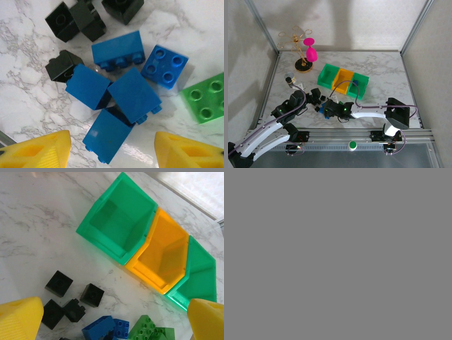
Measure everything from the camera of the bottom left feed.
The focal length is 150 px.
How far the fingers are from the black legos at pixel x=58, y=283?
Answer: ~16.7 cm
